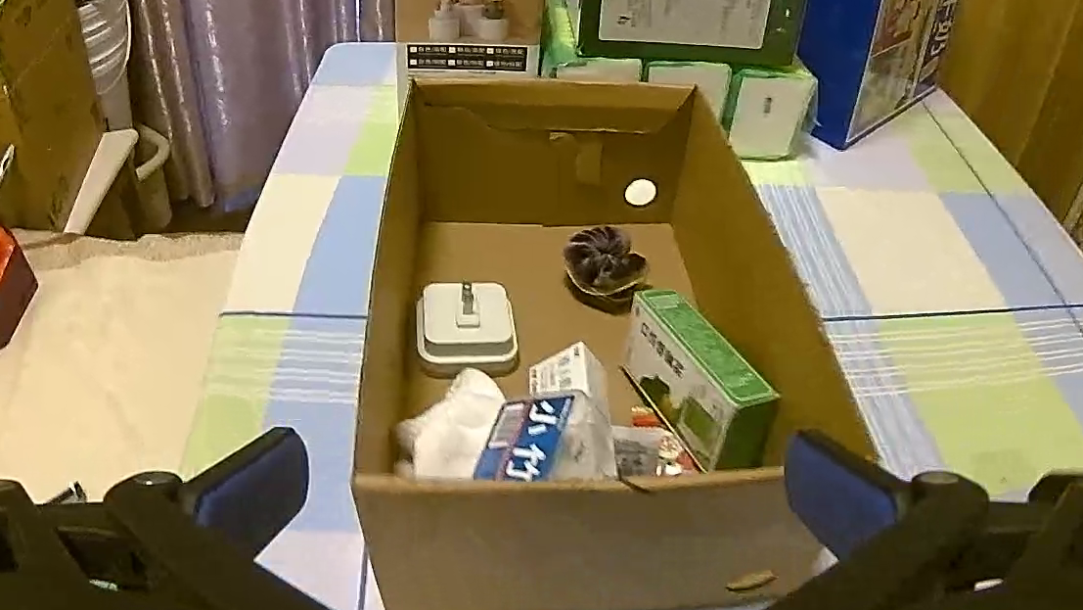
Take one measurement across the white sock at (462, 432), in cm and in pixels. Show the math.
Actual span ~ 3.8 cm
Edges: (420, 414), (485, 443)
Span in the image = sqrt((485 - 420)**2 + (443 - 414)**2) = 71 px
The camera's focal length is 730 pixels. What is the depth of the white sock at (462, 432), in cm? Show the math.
Depth = focal length * actual span / span in the image = 730 * 3.8 / 71 = 39.1 cm
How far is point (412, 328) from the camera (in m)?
0.48
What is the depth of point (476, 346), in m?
0.45
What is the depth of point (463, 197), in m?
0.57
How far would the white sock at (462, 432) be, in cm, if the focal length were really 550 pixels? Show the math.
Depth = focal length * actual span / span in the image = 550 * 3.8 / 71 = 29.4 cm
